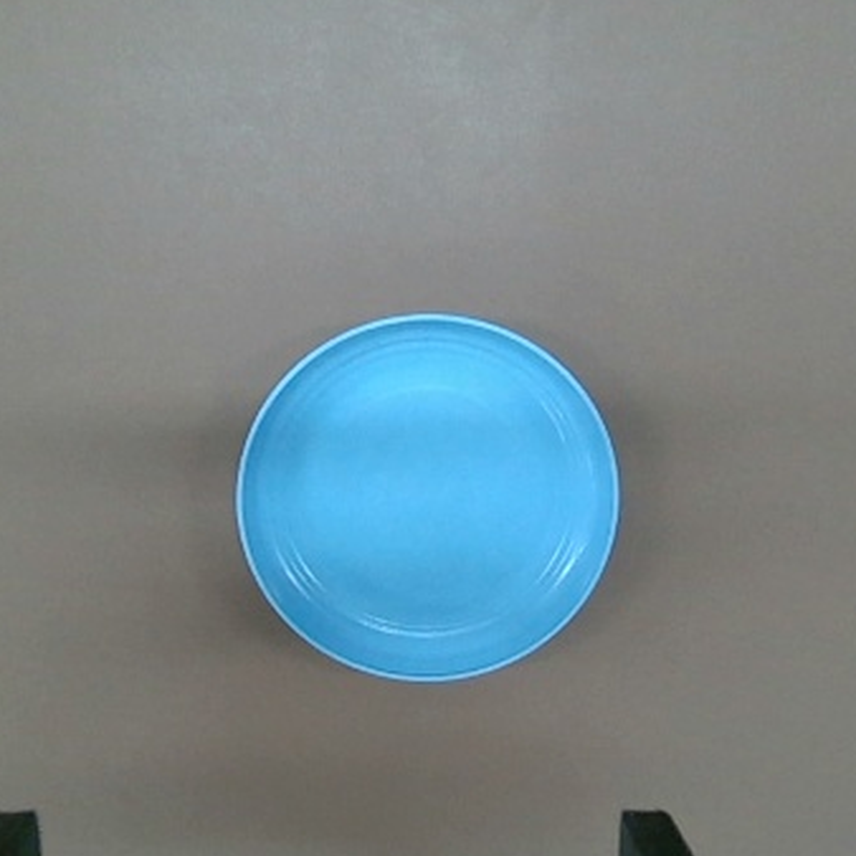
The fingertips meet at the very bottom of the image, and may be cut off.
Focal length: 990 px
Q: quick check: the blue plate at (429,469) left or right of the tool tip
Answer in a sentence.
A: To center on the blue plate, the arm must translate right.
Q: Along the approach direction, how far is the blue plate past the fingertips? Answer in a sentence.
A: Along the tool axis, the blue plate sits beyond the tool tip by 365 millimetres.
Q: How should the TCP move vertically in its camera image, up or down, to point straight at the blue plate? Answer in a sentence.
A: Seen from the hand camera, aiming at the blue plate calls for a shift up.
